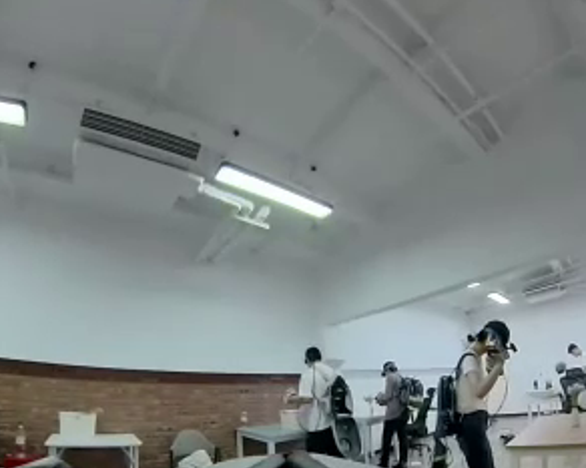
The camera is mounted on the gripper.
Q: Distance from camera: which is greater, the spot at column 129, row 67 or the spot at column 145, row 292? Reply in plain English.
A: The spot at column 145, row 292.
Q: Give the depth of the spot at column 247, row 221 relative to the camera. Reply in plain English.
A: Somewhere near 2.85 meters.
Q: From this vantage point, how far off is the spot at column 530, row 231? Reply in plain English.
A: Its depth is about 2.40 meters.
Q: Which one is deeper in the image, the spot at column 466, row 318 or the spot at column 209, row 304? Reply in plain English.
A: My answer is the spot at column 466, row 318.
